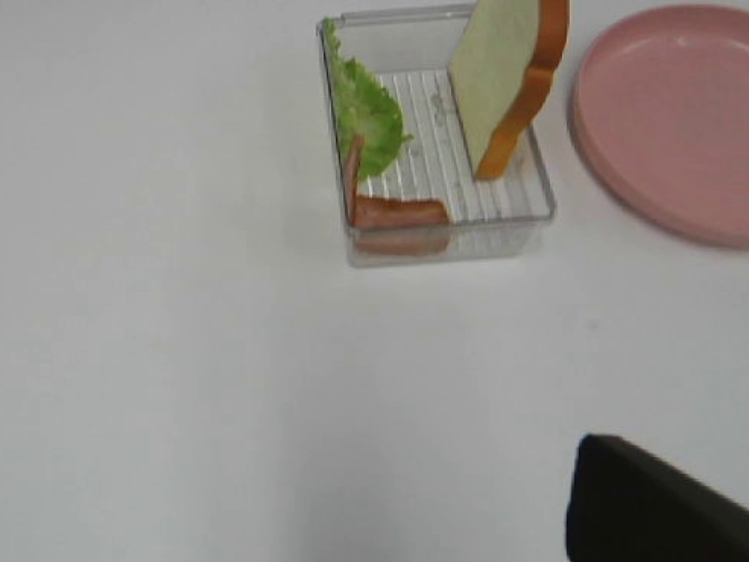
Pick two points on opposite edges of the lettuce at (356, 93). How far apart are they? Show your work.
Physical size ≈ 11.5 cm
Opposite edges: (329, 20), (384, 169)
Size in the image = √((384 − 329)² + (169 − 20)²) = 159 px
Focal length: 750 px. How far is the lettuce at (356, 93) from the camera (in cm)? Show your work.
Depth = focal length × physical size / size in the image = 750 × 11.5 / 159 = 54.2 cm
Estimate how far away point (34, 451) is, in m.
0.449
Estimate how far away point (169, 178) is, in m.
0.542
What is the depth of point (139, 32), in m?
0.613
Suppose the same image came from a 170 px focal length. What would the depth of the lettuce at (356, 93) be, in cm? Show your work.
Depth = focal length × physical size / size in the image = 170 × 11.5 / 159 = 12.3 cm
